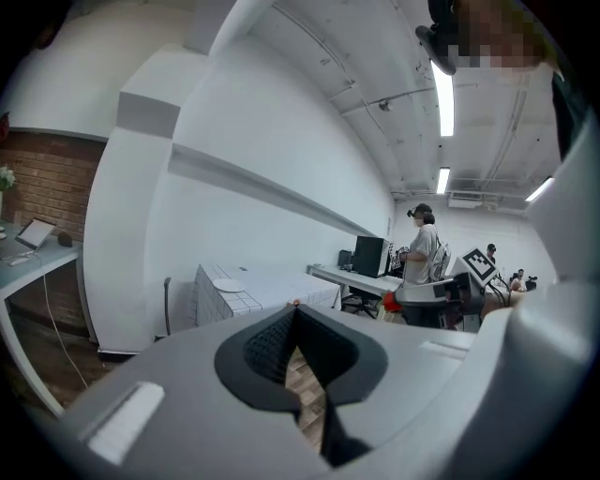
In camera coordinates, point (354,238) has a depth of 231.3 centimetres.
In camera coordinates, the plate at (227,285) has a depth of 60.2 centimetres.
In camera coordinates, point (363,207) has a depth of 224.3 centimetres.
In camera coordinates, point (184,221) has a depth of 78.3 centimetres.
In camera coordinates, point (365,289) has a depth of 125.8 centimetres.
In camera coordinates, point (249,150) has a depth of 89.8 centimetres.
